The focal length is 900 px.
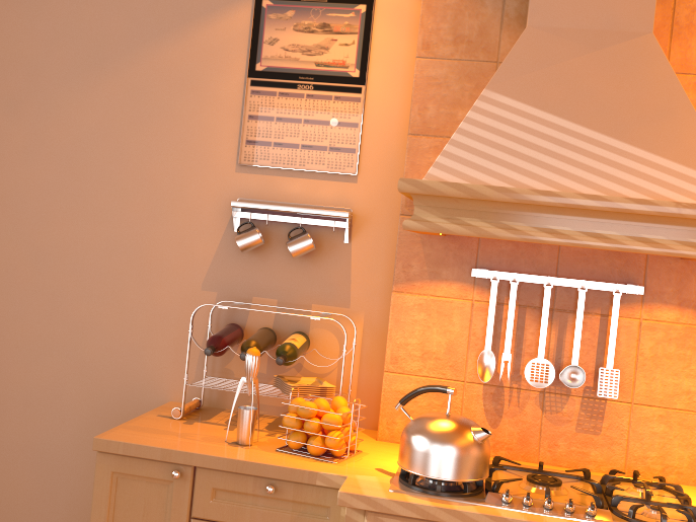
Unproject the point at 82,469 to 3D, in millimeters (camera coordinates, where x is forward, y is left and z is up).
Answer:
(3192, 948, -745)

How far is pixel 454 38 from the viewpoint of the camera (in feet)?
9.25

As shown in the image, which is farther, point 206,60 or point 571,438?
point 206,60

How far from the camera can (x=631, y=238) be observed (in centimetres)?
225

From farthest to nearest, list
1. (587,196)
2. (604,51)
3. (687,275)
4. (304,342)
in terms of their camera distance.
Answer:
(304,342) → (687,275) → (604,51) → (587,196)

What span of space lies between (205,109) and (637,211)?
1.55m

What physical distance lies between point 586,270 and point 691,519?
2.65 feet

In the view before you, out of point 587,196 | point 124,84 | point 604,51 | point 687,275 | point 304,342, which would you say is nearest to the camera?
point 587,196

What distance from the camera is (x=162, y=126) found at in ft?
10.3

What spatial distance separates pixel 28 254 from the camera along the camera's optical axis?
3.22m

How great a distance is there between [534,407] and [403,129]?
99cm

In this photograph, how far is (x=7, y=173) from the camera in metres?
3.23

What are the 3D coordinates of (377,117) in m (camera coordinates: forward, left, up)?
(3.01, -0.10, 0.48)

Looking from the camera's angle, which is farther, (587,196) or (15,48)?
(15,48)

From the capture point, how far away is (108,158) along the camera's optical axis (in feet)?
10.4

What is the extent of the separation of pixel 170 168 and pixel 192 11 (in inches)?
21.8

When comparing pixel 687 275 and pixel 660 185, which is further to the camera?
pixel 687 275

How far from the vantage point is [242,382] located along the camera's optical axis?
2638 millimetres

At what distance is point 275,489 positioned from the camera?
8.08 feet

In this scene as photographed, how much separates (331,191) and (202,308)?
0.61 m

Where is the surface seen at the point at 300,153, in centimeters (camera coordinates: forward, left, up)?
(305, 16, 37)

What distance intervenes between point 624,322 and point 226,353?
4.30 ft

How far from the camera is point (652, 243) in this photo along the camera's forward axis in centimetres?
222
